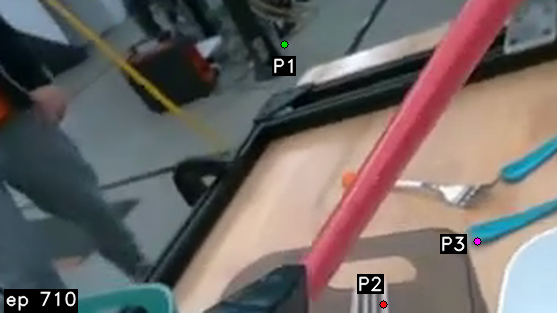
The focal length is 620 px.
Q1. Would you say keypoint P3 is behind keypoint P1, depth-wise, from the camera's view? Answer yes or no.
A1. no

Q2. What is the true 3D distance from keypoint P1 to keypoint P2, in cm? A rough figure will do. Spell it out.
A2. four hundred twelve centimetres

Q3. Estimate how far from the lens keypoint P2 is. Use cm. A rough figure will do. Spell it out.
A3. thirty-one centimetres

